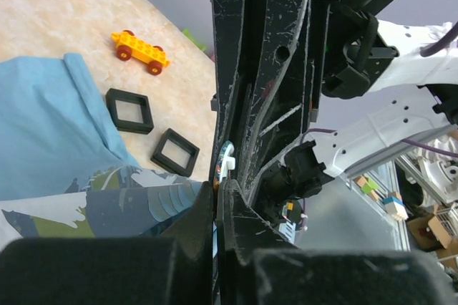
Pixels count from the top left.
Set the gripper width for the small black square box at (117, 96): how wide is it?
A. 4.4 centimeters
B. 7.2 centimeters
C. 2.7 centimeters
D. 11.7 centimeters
B. 7.2 centimeters
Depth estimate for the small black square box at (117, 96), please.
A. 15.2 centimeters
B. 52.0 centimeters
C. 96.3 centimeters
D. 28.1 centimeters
B. 52.0 centimeters
